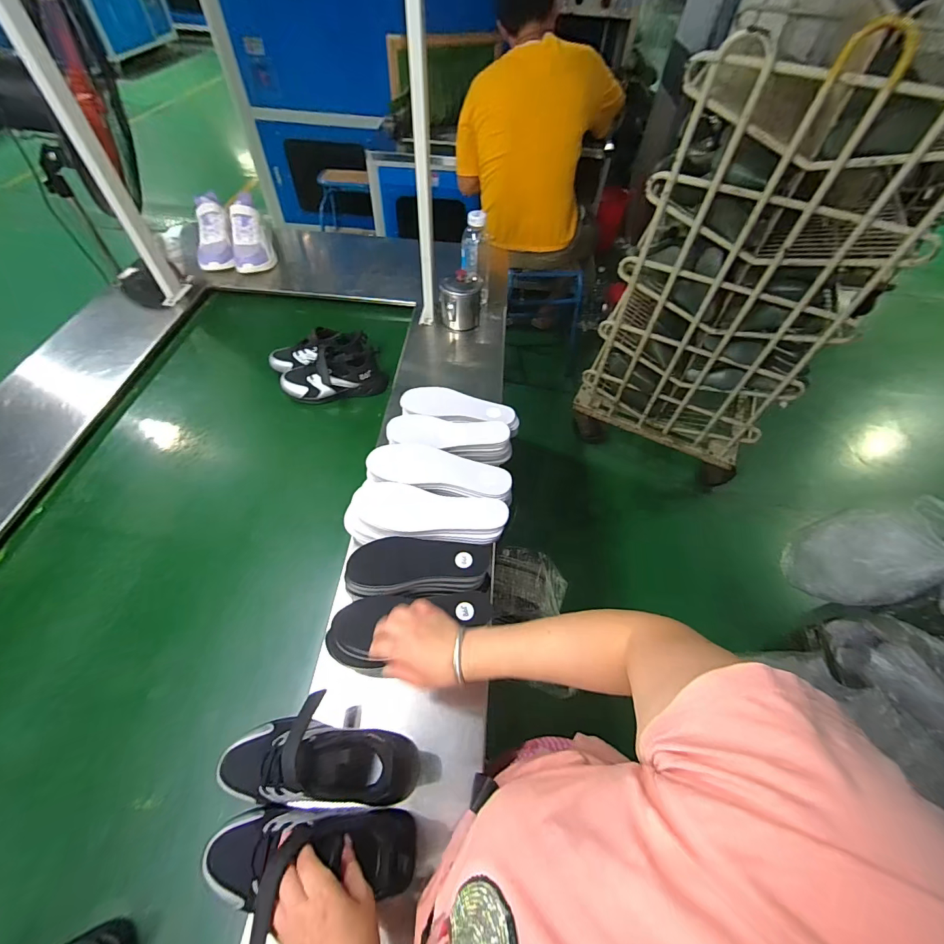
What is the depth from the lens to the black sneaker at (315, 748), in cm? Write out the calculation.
Opposite edges: (218, 762), (421, 765)
Actual size across the line of sight ≈ 23.0 cm
Apparent size = √((421 - 218)² + (765 - 762)²) = 203 px
Focal length ≈ 410 px
Distance from the camera = focal length · actual size / apparent size = 410 · 23.0 / 203 = 46.5 cm
